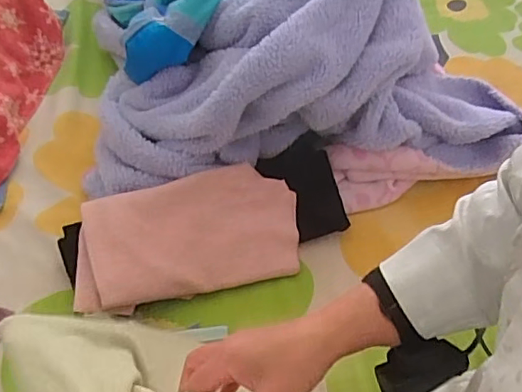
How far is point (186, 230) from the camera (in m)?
0.62
